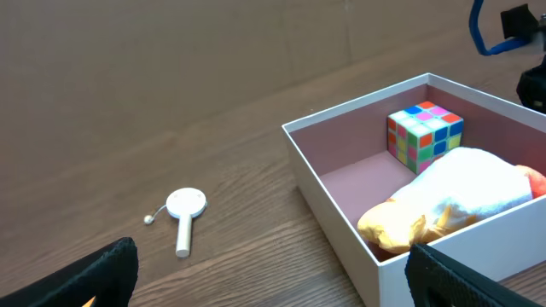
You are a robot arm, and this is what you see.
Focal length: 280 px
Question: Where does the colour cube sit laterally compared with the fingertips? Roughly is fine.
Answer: right 165 millimetres

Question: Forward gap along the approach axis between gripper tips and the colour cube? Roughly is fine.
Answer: 216 millimetres

